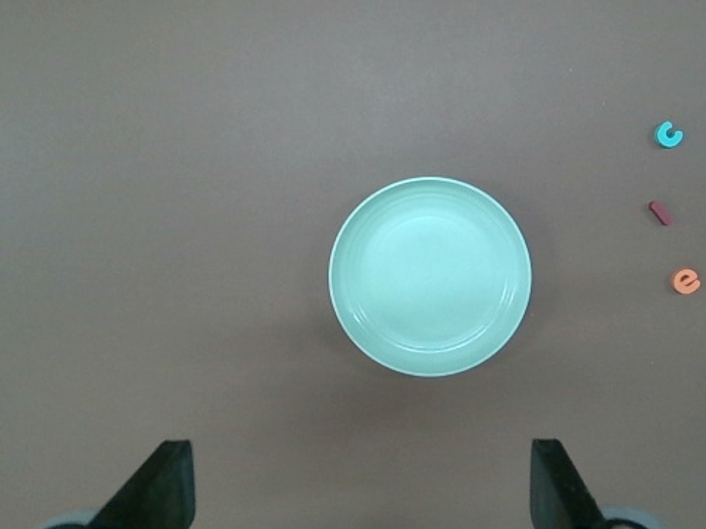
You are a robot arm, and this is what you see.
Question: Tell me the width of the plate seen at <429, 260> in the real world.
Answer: 7.7 inches

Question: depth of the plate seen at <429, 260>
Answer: 22.7 inches

